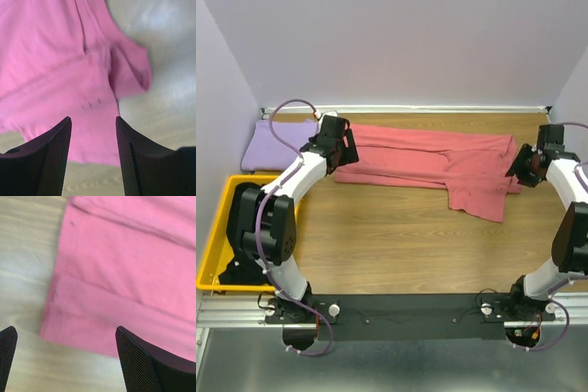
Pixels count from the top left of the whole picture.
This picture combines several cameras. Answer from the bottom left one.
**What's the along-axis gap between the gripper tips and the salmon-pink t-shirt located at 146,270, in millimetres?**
110

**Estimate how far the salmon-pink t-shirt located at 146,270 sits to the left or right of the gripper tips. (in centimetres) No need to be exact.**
right 10

